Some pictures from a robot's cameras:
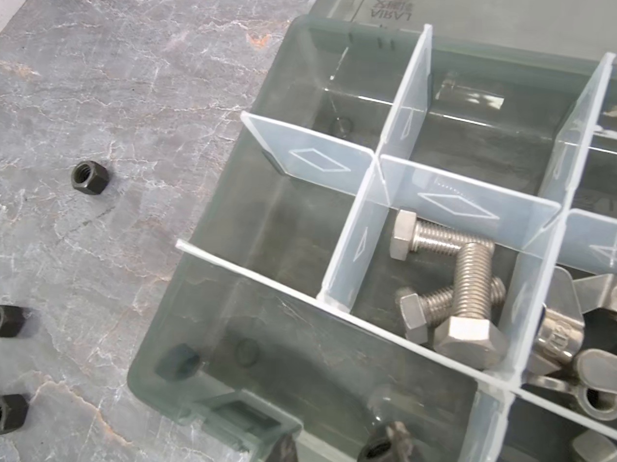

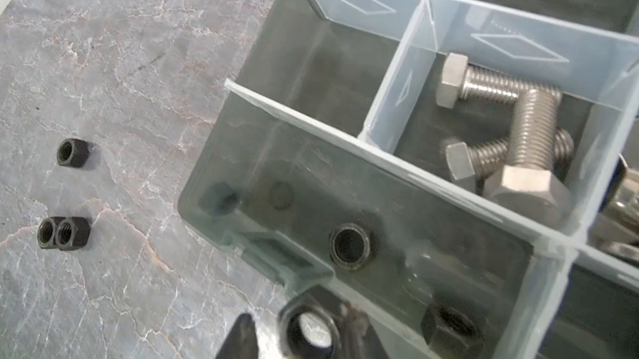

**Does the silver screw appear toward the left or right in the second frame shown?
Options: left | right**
right

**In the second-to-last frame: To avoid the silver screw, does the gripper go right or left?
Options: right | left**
left

